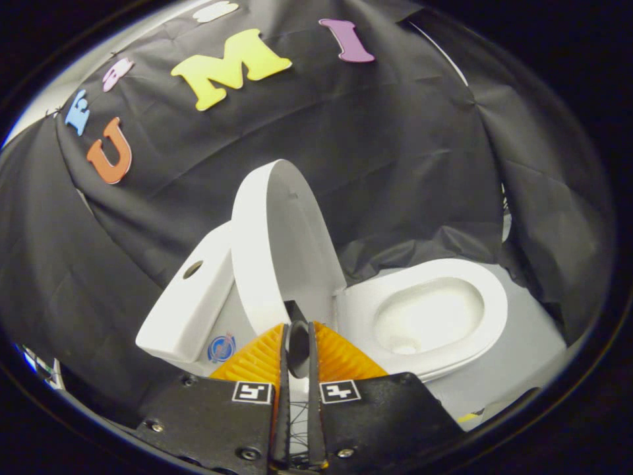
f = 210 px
dist pixel (349, 84) to pixel (221, 157) (centimetres): 58
dist pixel (175, 246) to pixel (338, 227) (centimetres): 77
dist pixel (312, 112) to pixel (212, 119) (centimetres): 36
